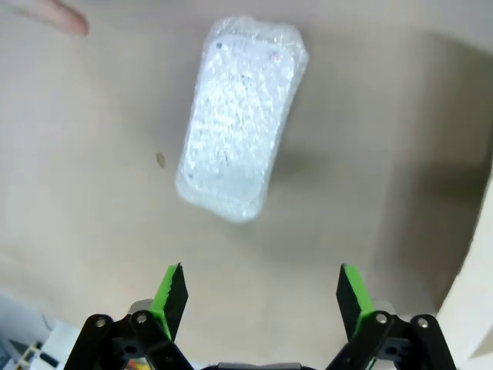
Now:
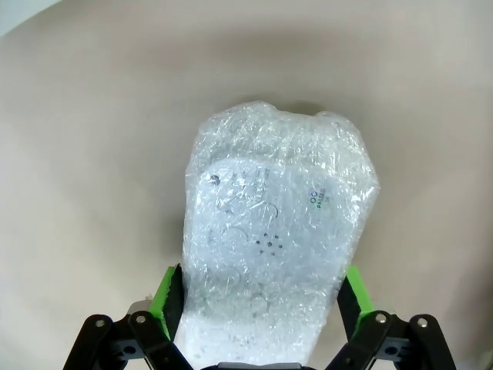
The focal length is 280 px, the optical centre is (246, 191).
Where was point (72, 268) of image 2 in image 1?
[103, 138]
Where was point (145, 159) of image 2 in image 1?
[176, 53]
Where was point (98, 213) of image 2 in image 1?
[136, 91]
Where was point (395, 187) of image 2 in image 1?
[333, 81]
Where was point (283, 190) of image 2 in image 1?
[254, 51]
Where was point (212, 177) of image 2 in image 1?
[217, 44]
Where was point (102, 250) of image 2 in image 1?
[132, 119]
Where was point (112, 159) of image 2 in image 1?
[153, 54]
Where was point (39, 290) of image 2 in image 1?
[66, 167]
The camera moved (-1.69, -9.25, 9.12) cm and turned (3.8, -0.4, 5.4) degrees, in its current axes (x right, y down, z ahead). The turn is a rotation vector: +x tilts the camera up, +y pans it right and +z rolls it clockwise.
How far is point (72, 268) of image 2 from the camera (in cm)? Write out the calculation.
In image 1: (103, 138)
Lens distortion: too large to triangulate
Depth by eye ≈ 20.2 cm
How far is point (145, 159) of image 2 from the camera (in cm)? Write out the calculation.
In image 1: (176, 53)
Lens distortion: too large to triangulate
Depth by eye ≈ 16.4 cm
